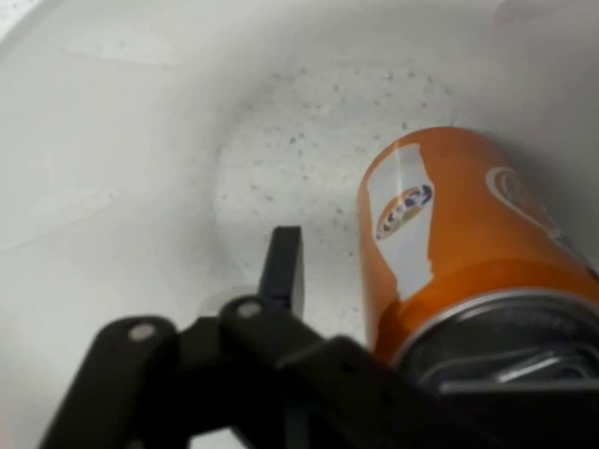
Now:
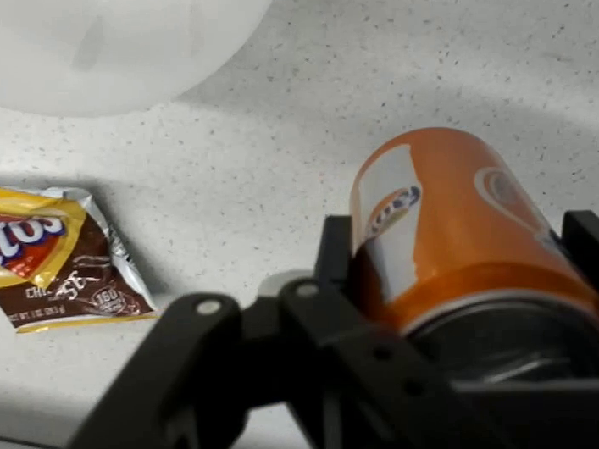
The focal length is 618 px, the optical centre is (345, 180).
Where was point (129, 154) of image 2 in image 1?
out of view
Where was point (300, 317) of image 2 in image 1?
on the gripper
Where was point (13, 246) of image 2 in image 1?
out of view
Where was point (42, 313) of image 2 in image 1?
out of view
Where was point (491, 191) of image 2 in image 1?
moved
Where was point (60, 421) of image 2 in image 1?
out of view
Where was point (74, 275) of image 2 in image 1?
out of view
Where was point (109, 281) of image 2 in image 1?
out of view
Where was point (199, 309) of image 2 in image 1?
on the gripper
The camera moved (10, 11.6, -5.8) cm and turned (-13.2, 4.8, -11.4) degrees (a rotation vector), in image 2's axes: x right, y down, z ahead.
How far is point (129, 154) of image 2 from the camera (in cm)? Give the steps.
In image 1: out of view, so can't triangulate
Depth by eye ≈ 37.7 cm
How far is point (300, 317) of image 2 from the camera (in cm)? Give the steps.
In image 1: it moves with the camera, so can't triangulate
Depth by eye ≈ 11.1 cm
